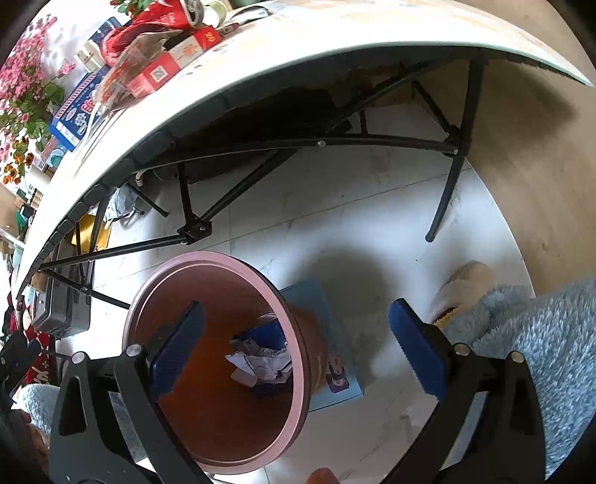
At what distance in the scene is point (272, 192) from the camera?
0.703 meters

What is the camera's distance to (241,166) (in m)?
0.791

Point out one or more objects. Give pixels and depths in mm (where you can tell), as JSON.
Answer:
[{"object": "fluffy blue sleeve", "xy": [540, 335]}, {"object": "white floor", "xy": [373, 209], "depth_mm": 582}, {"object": "slipper", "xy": [466, 283]}, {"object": "flat blue box", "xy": [335, 369], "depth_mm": 388}]

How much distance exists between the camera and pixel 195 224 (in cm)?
30.0

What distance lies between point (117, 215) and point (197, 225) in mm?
859

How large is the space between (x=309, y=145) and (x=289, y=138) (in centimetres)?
2.1

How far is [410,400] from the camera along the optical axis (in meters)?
0.371

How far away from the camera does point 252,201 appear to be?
0.710 m

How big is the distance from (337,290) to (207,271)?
341 millimetres

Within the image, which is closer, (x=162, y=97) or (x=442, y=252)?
(x=162, y=97)

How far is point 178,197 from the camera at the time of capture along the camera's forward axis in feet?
2.749

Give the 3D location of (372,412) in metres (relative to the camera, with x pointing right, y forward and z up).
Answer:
(0.165, 0.384, -0.388)

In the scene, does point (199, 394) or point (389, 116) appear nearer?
point (199, 394)

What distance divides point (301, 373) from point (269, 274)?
439mm

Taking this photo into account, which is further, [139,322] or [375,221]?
[375,221]

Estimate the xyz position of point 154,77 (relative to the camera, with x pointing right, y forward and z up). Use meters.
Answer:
(-0.119, 0.126, 0.133)

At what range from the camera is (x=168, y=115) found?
0.279 feet

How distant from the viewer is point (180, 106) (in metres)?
0.085
